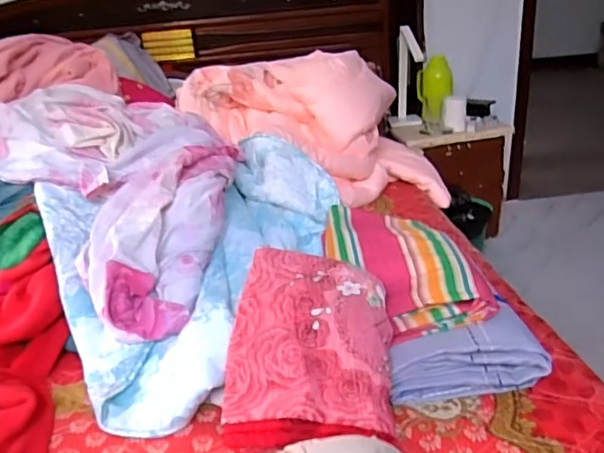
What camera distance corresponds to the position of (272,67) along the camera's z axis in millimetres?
1906

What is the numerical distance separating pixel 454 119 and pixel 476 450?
1.966 metres

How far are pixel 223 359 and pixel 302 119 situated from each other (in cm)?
111.7

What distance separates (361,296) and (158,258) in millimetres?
396

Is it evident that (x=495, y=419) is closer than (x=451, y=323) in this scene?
Yes

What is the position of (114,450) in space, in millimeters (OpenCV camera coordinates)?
(-283, 339, 826)

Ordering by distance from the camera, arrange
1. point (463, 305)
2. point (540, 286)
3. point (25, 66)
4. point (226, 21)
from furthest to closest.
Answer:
1. point (226, 21)
2. point (540, 286)
3. point (25, 66)
4. point (463, 305)

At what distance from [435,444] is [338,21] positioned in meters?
2.297

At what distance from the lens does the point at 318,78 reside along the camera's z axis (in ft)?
6.072

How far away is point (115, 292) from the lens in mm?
980

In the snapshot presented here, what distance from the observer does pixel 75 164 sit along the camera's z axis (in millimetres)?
1194

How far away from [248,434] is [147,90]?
1722mm

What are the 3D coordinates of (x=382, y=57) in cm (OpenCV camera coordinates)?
(40.7, -85.7, 281.8)

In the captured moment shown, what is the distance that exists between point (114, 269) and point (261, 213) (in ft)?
1.338

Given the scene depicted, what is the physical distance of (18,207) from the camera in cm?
114.5

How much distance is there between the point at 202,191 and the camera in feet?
3.821

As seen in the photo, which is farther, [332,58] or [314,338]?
[332,58]

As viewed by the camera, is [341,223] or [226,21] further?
[226,21]

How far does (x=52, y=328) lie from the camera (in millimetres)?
1052

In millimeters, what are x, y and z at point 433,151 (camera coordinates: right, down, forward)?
(593, -338, 2495)

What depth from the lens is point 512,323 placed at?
936 mm

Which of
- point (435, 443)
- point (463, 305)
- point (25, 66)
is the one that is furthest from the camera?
point (25, 66)

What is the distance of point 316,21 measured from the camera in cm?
266.1
